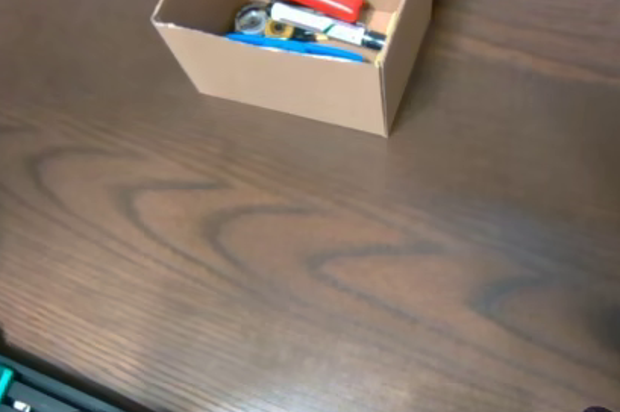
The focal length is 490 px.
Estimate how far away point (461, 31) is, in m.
0.45
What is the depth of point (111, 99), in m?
0.49
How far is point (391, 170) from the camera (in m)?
0.42
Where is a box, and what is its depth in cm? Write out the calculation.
Location: (340, 93)
Edges: (182, 65), (411, 65)
Span in the image = 411 - 182 = 229 px
Actual span: about 19.8 cm
Depth = focal length * actual span / span in the image = 490 * 19.8 / 229 = 42.4 cm
